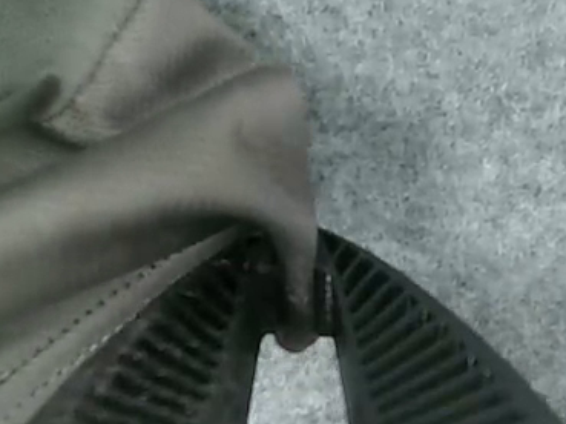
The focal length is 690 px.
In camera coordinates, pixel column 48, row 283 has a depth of 0.14m.
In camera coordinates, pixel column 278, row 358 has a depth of 0.15m.
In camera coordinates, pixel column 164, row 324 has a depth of 0.11m.
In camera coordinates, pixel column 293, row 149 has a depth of 0.14m.
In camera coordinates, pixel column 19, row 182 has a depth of 0.14m.
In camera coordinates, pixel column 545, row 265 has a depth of 0.15m.
